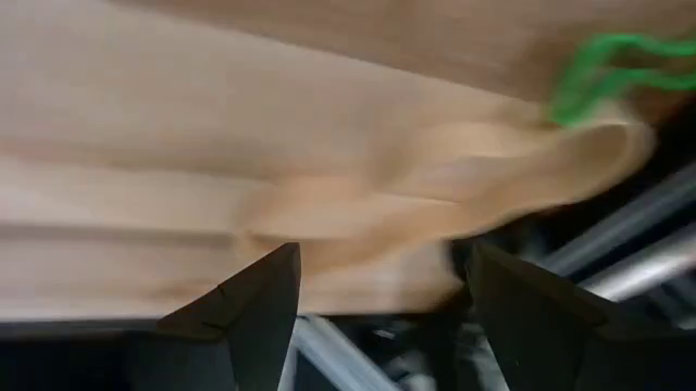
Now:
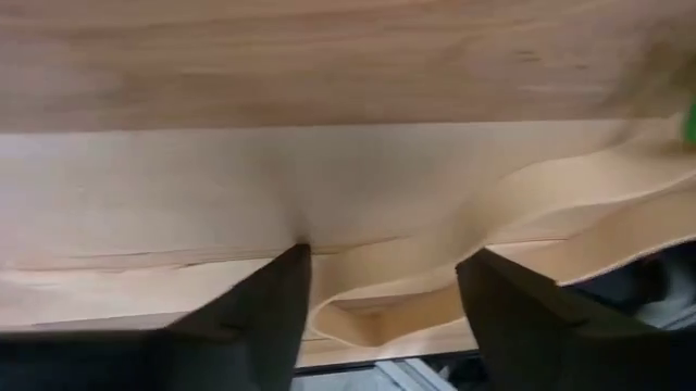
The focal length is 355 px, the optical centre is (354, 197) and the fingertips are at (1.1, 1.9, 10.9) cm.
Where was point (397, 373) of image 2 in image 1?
[308, 334]
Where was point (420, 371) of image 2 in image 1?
[329, 336]
